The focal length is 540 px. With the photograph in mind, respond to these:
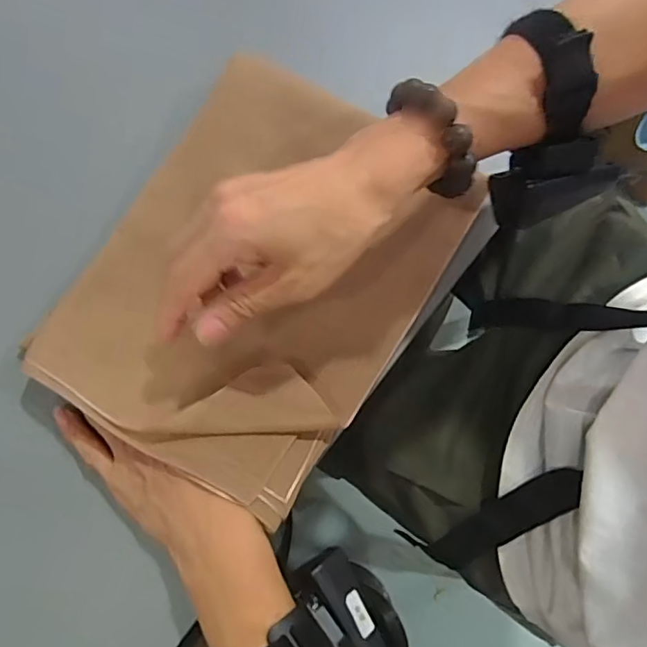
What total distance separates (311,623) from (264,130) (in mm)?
328

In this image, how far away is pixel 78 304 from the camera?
0.36 m

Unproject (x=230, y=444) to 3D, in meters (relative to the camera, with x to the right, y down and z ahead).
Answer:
(-0.059, 0.075, 0.336)

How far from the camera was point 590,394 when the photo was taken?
17.35 inches

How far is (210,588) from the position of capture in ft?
1.00

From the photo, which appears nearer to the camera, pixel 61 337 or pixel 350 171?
pixel 350 171

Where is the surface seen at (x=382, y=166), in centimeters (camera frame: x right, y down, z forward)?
(2.9, -8.0, 27.6)

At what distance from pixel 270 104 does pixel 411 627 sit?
933mm

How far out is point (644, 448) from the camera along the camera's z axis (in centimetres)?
38.2

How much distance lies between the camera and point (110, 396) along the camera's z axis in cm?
34.4

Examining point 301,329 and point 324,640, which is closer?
point 324,640

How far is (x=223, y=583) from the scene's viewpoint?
30.0 centimetres

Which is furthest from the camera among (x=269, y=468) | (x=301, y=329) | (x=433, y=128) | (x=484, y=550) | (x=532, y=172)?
(x=484, y=550)

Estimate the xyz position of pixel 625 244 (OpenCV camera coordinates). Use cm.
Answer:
(28.4, -7.6, 53.2)

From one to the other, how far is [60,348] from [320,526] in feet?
2.50

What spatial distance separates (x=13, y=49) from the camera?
0.50 m

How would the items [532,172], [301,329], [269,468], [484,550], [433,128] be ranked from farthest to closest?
[484,550]
[301,329]
[269,468]
[532,172]
[433,128]

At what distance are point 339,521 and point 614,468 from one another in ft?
2.29

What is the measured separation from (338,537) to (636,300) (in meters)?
0.71

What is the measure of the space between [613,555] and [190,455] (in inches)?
11.03

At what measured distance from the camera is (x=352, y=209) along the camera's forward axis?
0.28 m

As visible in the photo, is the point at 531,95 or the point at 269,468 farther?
the point at 269,468

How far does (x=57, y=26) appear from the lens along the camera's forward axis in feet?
1.68
